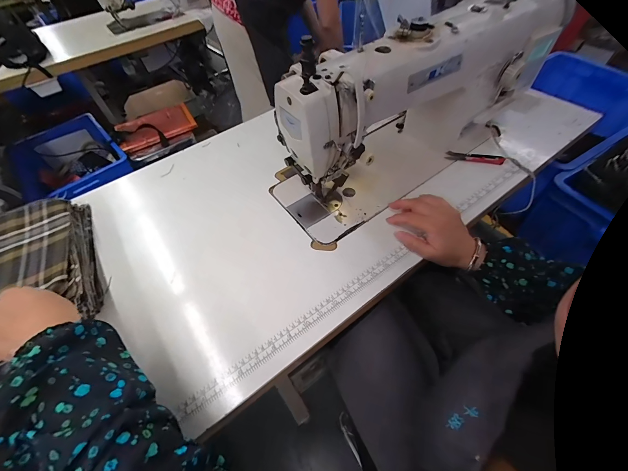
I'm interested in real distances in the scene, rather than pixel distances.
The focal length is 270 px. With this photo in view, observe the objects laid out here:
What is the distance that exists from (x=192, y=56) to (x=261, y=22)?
0.449 m

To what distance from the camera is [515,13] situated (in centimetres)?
43.0

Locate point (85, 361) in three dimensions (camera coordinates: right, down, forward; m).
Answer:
(-0.215, 0.118, 0.258)

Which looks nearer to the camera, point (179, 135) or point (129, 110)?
point (179, 135)

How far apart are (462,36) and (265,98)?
91.9cm

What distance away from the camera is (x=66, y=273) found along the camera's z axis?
15.68 inches

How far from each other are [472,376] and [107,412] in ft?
1.258

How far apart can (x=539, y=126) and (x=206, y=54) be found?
7.952 feet

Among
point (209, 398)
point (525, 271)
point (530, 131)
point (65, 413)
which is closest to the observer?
point (65, 413)

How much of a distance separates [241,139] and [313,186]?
0.261 m

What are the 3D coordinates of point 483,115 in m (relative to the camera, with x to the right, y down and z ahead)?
(0.321, -0.227, 0.518)

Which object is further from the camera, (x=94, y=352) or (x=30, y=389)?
(x=94, y=352)

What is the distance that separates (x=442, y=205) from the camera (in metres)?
0.436

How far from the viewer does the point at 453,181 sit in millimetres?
516

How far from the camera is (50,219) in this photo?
18.05 inches

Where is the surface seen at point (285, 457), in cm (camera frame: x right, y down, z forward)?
(-8.6, 67.0, 82.6)

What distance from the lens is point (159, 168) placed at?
0.582 meters

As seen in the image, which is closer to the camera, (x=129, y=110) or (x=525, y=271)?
(x=525, y=271)

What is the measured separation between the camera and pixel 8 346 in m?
0.289

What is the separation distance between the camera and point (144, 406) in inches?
10.01

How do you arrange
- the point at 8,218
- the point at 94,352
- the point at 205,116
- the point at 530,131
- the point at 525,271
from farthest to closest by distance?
the point at 205,116 > the point at 530,131 > the point at 8,218 > the point at 525,271 > the point at 94,352

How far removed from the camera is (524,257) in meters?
0.389

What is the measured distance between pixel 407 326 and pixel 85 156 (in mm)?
1529
